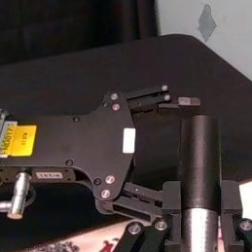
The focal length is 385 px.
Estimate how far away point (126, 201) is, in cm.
25.5
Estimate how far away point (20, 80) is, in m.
0.637
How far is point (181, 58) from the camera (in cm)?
67.6
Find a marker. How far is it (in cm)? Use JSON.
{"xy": [199, 170], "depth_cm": 16.3}
